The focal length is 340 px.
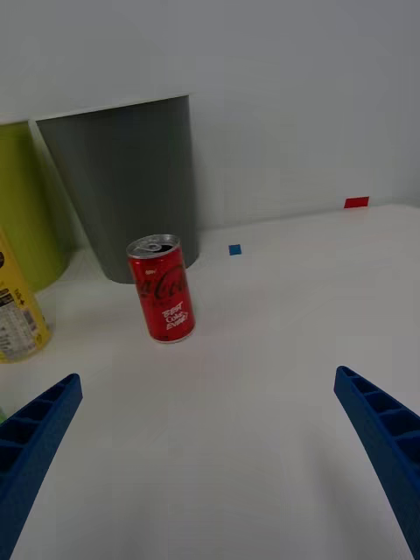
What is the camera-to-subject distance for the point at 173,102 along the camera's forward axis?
0.400m

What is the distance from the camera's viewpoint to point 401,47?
51.8 cm

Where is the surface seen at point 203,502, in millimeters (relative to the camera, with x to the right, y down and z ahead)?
(-3, 144, 221)

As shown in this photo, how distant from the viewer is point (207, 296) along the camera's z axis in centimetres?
44.0

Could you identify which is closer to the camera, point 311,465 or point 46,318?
point 311,465

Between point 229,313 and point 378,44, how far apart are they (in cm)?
47.3

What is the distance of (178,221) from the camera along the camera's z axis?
1.571 ft

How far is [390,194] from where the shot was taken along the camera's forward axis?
0.636 metres

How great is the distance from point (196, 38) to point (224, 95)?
0.087 meters

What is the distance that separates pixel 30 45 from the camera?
1.604 feet

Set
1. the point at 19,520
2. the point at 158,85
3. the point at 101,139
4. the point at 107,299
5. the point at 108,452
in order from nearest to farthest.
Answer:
the point at 19,520, the point at 108,452, the point at 101,139, the point at 107,299, the point at 158,85

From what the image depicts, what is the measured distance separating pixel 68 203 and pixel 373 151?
1.771 ft

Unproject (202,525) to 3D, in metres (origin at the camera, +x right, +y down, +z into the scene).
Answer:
(-0.004, 0.151, 0.209)

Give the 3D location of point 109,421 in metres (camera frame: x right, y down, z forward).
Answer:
(-0.083, 0.119, 0.288)

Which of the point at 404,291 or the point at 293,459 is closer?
the point at 293,459

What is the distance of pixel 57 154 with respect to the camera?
0.414 meters

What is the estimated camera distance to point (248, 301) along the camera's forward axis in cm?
41.7

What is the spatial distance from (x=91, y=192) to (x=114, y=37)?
0.825ft

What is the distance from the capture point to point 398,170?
613 millimetres

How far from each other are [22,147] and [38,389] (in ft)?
1.061

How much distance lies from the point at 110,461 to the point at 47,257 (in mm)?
360

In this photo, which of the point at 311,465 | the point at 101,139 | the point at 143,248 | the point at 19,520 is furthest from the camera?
the point at 101,139

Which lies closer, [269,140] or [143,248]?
[143,248]
